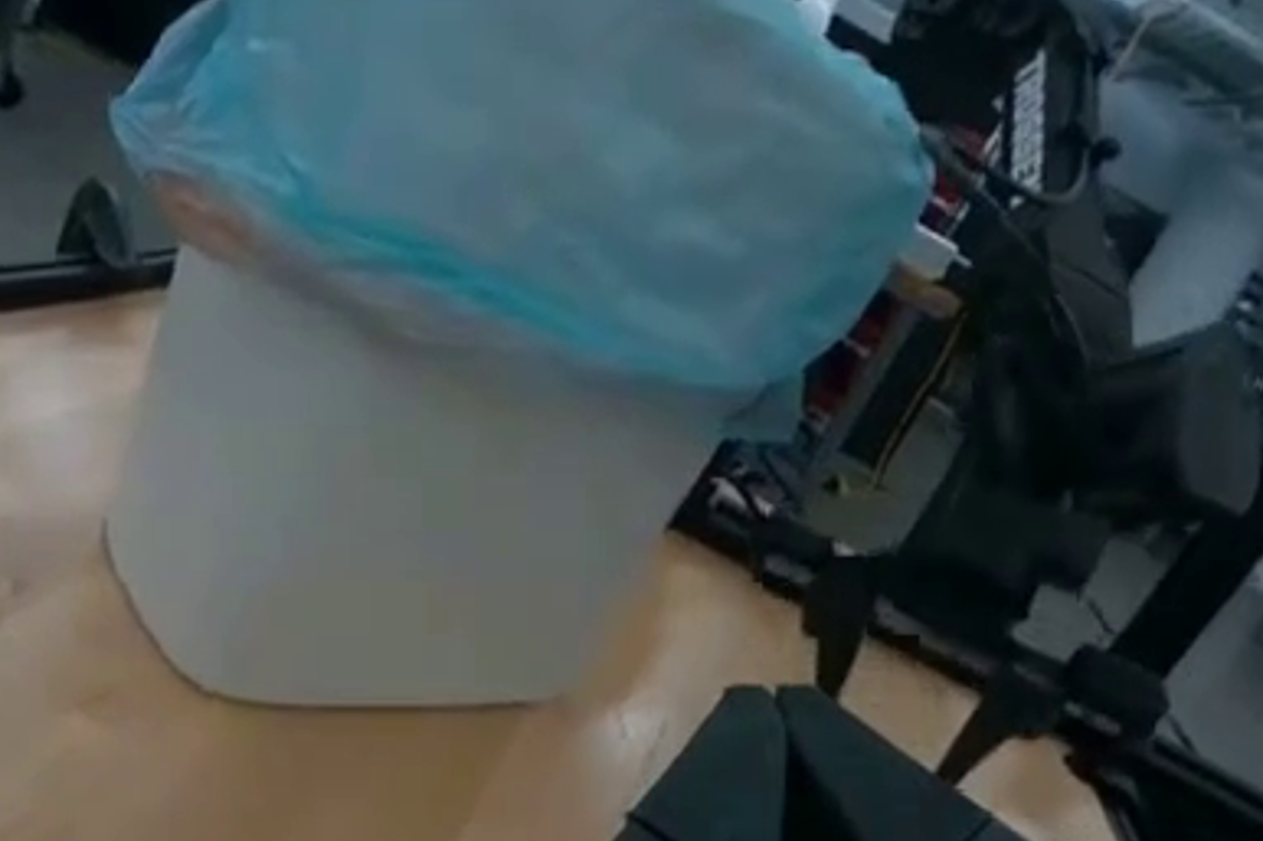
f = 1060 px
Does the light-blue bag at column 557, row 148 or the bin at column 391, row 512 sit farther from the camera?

The bin lies farther out.

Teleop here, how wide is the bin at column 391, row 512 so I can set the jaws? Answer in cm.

20.5 cm or so.

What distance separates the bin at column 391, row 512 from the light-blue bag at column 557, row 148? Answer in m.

That's roughly 0.134 m.

